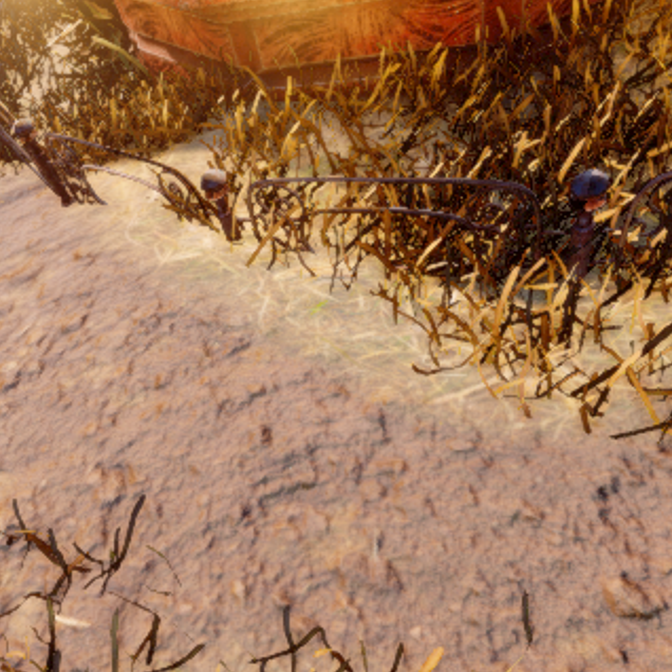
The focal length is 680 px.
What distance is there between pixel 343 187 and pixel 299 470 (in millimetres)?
2688

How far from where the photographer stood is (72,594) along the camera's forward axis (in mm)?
2493

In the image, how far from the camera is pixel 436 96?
17.0ft

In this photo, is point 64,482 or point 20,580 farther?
point 64,482

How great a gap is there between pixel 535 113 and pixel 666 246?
1.82 metres

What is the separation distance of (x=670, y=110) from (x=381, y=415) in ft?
9.58

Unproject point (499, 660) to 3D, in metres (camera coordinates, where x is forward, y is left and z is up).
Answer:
(2.24, -0.54, -1.10)

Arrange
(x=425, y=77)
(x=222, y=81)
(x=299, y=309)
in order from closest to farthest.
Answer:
1. (x=299, y=309)
2. (x=425, y=77)
3. (x=222, y=81)

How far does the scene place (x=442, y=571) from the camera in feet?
8.12

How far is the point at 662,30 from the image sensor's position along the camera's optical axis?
5.10m

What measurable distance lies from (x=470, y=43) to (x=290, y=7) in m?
1.25

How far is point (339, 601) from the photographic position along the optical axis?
7.90 feet

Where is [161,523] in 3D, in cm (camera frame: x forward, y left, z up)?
(270, 74, -80)

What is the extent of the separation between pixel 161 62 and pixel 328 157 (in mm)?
2642

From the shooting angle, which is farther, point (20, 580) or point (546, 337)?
point (546, 337)

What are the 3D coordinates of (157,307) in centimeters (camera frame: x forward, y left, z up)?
(383, 103, 15)

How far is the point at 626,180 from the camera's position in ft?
15.0

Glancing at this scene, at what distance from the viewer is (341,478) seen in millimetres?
2797

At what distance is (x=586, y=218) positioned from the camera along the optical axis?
3.61m

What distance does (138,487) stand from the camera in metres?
2.85

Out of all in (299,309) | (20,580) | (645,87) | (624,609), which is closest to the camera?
(624,609)

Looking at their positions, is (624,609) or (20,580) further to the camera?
(20,580)

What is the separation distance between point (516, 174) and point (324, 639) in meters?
3.27
